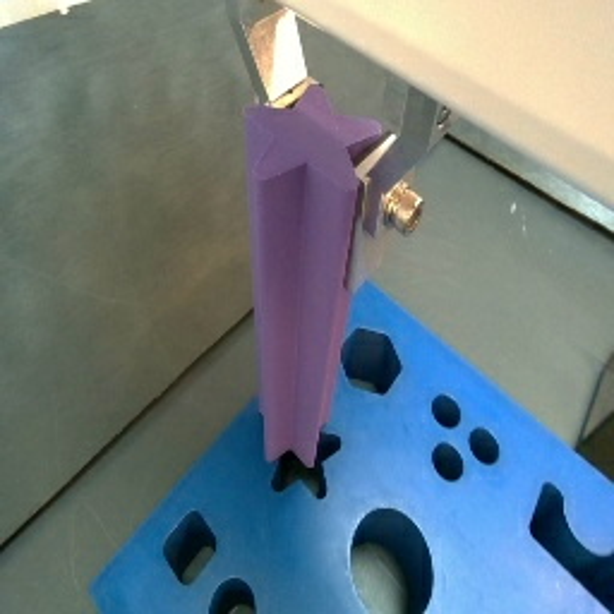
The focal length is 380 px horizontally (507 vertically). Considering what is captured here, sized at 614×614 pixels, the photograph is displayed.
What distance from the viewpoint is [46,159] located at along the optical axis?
0.797ft

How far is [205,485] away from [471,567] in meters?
0.145

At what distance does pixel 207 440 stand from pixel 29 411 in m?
0.113

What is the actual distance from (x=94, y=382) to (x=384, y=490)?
19.9 cm

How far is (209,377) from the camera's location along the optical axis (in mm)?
302

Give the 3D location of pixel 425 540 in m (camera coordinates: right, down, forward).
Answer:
(0.067, 0.093, 0.199)

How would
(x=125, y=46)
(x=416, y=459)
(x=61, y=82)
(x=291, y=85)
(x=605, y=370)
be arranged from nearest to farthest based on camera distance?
(x=291, y=85), (x=416, y=459), (x=61, y=82), (x=125, y=46), (x=605, y=370)

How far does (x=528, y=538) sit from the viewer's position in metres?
0.202

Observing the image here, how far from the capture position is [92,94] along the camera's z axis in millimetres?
258

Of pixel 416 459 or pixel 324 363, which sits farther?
pixel 416 459

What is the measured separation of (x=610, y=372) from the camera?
0.312 meters

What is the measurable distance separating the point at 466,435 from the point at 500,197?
0.966 feet

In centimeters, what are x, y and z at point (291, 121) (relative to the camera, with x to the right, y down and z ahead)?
(-0.3, -4.4, 11.8)

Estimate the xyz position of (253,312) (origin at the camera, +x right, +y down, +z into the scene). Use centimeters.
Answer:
(-4.2, 0.2, 33.7)

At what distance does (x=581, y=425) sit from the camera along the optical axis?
0.967ft

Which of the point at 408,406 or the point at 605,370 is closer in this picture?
the point at 408,406

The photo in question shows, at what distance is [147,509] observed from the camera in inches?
9.81

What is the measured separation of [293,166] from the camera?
107 millimetres

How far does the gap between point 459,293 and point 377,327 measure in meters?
0.134

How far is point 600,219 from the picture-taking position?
41.7 centimetres

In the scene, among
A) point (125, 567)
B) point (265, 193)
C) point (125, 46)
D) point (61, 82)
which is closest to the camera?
point (265, 193)

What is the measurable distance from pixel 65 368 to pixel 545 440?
1.018ft

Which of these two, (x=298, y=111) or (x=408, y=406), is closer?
(x=298, y=111)
